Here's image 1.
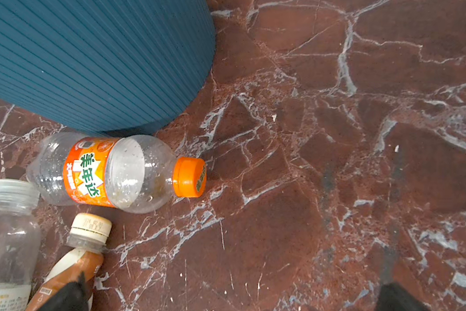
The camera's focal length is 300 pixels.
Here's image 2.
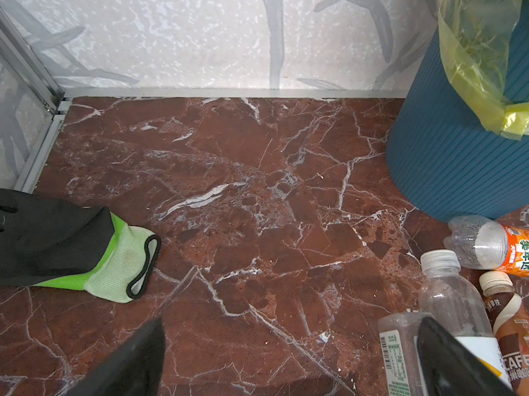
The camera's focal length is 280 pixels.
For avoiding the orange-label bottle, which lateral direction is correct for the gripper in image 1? right
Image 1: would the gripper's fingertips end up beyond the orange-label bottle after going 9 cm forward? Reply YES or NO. NO
